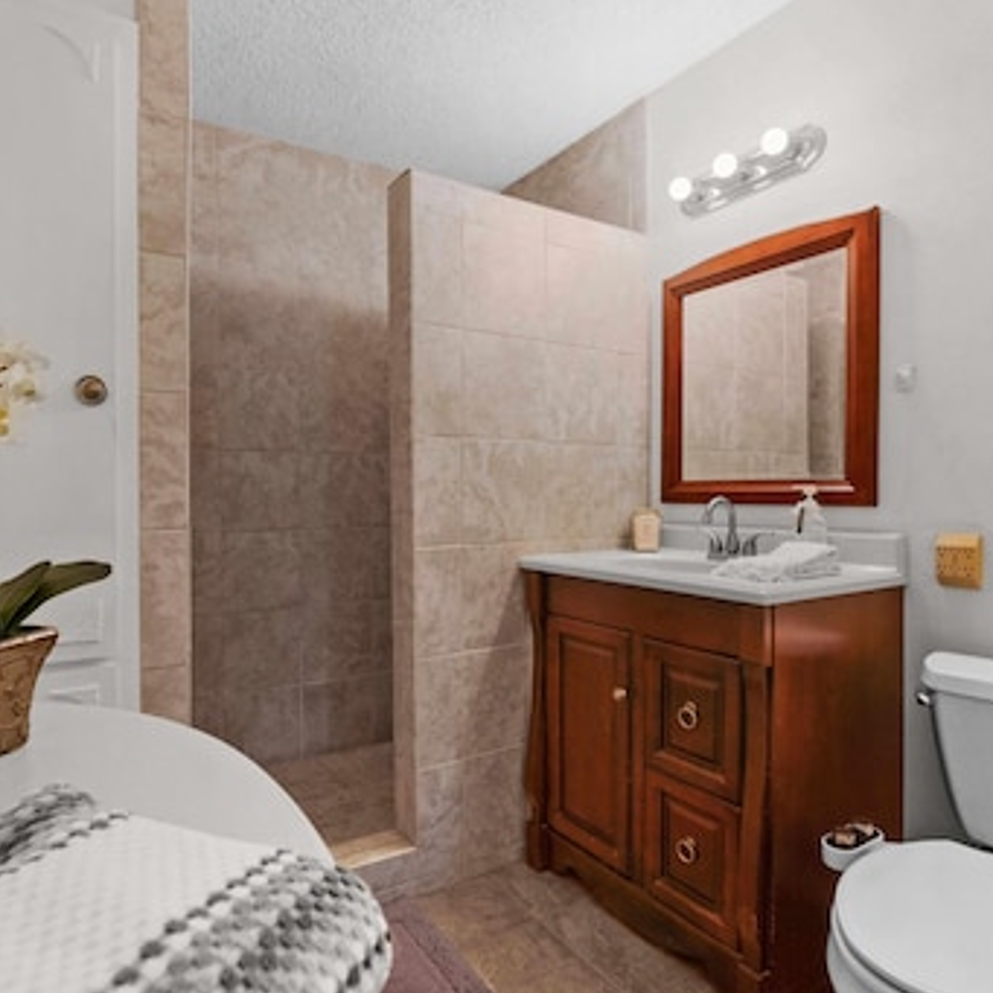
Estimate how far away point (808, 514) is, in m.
1.75
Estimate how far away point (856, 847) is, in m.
1.28
